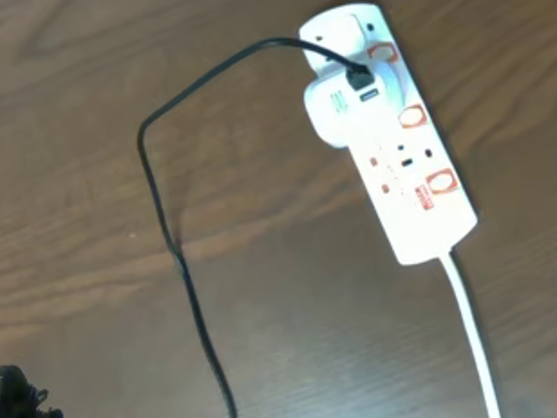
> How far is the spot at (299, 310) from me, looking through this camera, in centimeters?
roughly 47.3 centimeters
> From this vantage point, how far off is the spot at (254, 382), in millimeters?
roughly 479 millimeters
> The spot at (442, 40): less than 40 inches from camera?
yes
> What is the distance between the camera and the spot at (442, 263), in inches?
roughly 17.5 inches
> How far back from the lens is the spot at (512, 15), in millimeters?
roughly 447 millimeters
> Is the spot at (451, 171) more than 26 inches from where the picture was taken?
no
